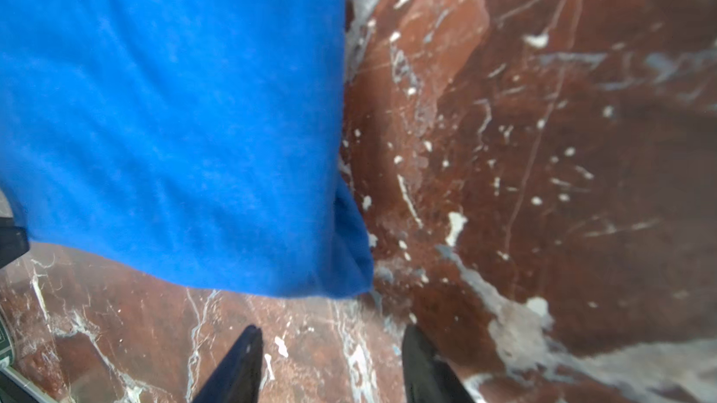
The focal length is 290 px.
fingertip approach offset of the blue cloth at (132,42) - 1.9 in.
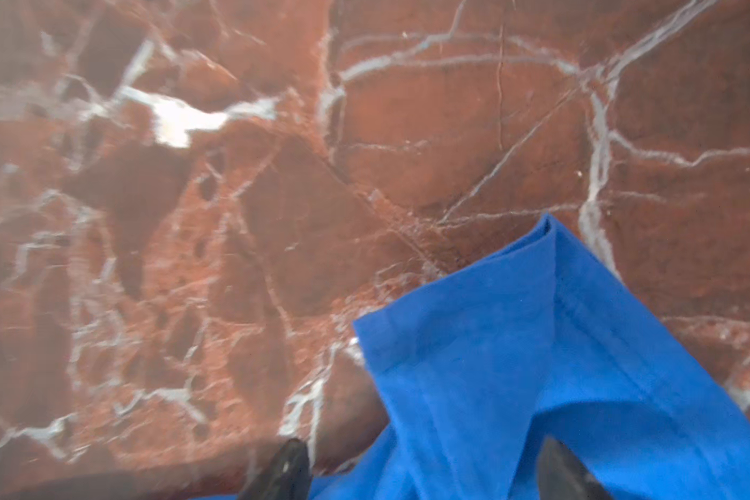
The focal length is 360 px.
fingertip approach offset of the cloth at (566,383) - 1.0 in.
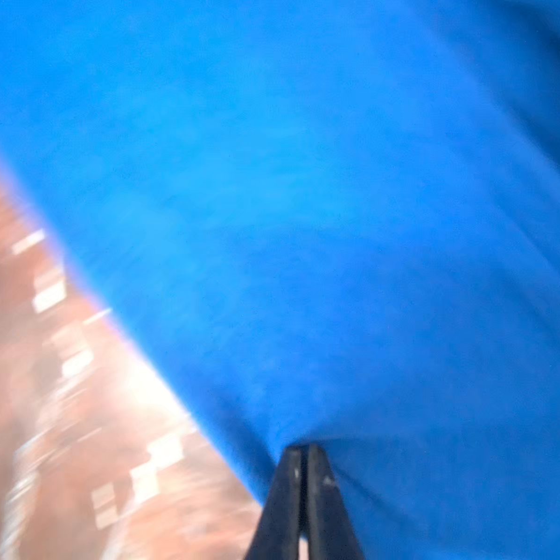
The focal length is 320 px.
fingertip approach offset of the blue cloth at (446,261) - 0.8 in.
